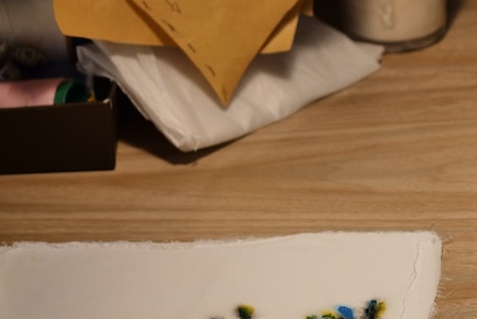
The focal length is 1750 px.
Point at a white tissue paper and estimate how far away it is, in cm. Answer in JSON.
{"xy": [252, 96], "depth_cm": 143.0}
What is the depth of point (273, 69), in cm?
145.2
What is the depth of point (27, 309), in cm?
124.3
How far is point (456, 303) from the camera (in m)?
1.221
